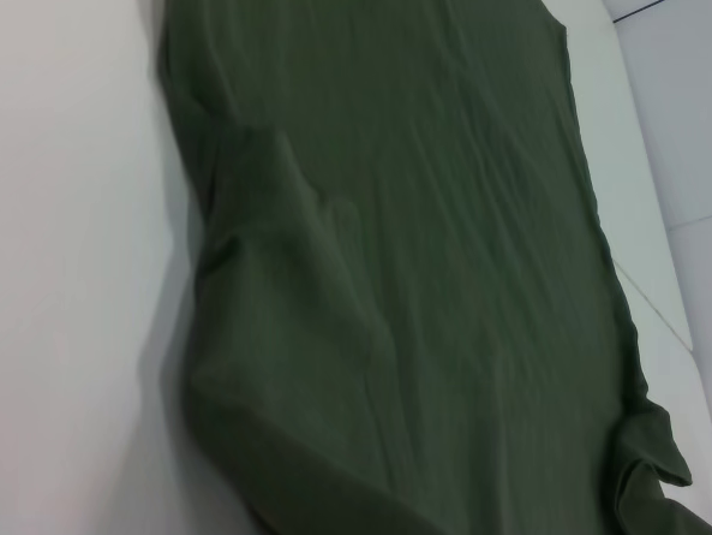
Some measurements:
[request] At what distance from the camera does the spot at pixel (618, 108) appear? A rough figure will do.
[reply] 100 cm
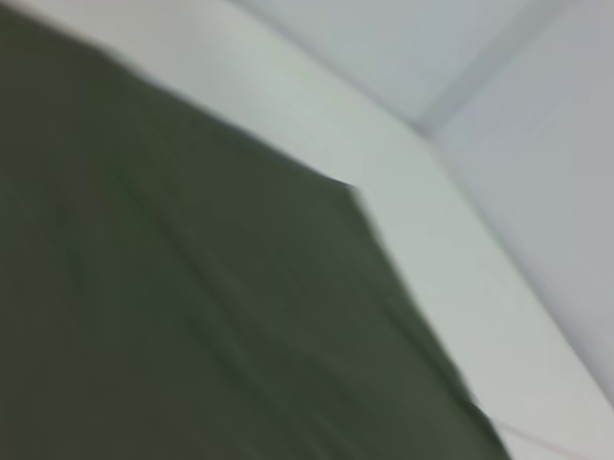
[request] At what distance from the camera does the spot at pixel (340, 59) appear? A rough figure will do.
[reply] 118 cm
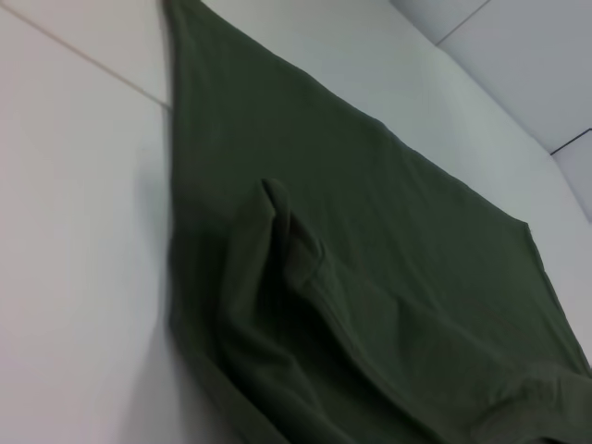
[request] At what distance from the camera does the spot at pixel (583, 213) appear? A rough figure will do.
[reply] 107 cm
